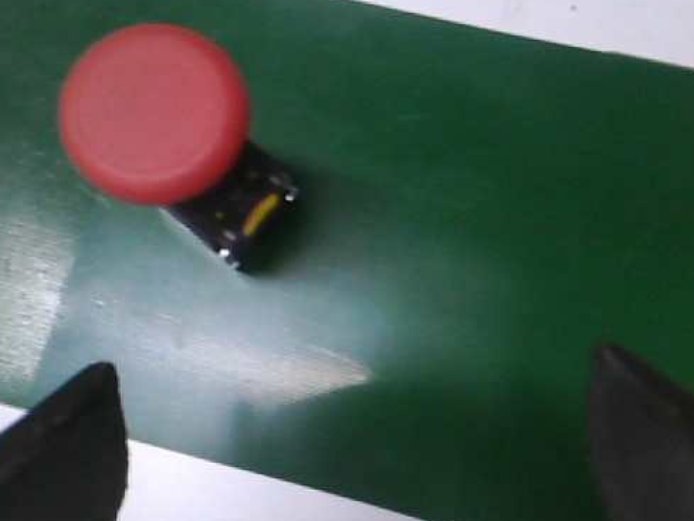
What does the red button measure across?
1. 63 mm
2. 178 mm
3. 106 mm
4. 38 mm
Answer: 4
